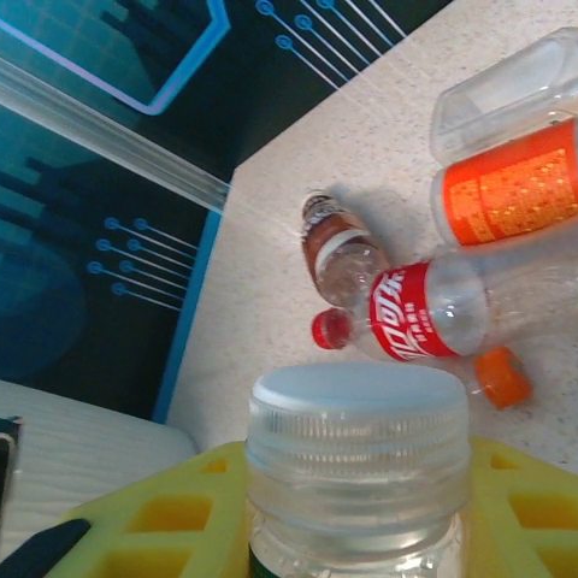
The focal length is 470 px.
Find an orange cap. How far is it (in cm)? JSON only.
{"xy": [501, 377], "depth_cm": 23.9}
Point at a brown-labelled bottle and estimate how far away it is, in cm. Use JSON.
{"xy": [344, 247], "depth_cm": 33.5}
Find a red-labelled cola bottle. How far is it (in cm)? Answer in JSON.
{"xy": [447, 307], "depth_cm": 25.3}
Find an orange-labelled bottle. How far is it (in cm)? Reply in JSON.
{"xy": [531, 181], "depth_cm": 23.8}
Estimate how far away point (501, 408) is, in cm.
24.7
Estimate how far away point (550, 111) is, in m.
0.26
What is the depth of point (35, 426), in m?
0.39
